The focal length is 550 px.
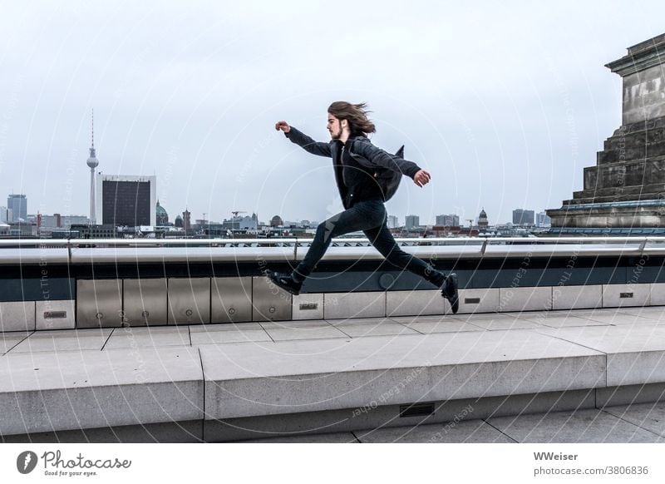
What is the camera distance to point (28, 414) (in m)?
3.99

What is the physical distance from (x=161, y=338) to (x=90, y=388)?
2300 mm

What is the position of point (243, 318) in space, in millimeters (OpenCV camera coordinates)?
(-1232, 1058, 7719)

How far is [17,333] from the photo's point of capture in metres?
6.83

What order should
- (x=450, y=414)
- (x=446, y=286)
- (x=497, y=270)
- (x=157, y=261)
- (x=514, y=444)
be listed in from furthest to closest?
(x=497, y=270)
(x=157, y=261)
(x=446, y=286)
(x=450, y=414)
(x=514, y=444)

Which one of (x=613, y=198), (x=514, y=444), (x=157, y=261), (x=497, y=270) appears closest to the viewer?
(x=514, y=444)

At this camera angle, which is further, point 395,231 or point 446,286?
point 395,231

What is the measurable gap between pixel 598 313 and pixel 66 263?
309 inches

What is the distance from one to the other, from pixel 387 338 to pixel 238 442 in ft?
8.02

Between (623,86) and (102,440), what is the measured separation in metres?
18.0

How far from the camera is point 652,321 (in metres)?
7.81

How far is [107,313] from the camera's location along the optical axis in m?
7.16

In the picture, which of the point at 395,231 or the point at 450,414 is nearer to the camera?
the point at 450,414

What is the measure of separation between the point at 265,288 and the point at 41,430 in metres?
4.02

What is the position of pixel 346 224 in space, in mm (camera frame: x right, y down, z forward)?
(136, -169, 5504)

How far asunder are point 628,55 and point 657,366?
46.7 ft

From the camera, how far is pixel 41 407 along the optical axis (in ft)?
13.2

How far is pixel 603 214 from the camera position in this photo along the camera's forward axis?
52.3ft

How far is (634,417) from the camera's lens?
5.25 m

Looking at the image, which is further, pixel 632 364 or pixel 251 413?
pixel 632 364

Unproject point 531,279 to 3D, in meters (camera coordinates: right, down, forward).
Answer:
(3.25, 0.62, 9.05)

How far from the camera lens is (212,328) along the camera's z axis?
722 centimetres

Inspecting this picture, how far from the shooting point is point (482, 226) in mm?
8352
